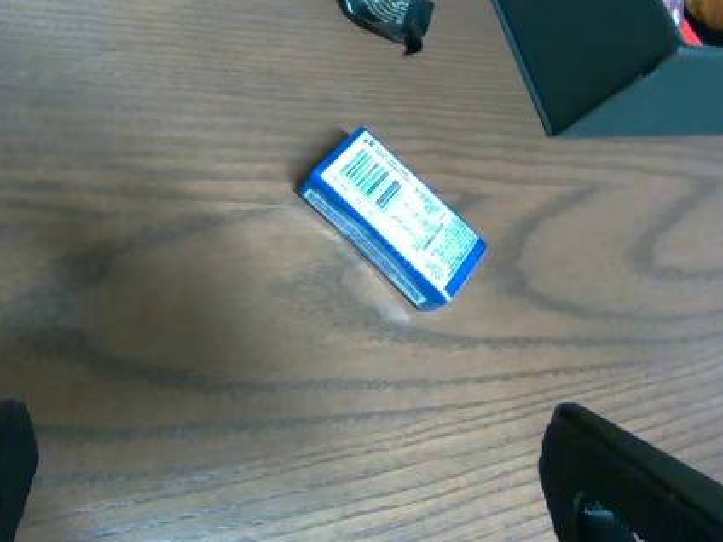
Edge to edge, the small blue box located at (365, 191) spans 3.9 cm.
Judging from the image, the small blue box located at (365, 191) is about 7.5 cm long.
The depth of the small blue box located at (365, 191) is 22.7 cm.
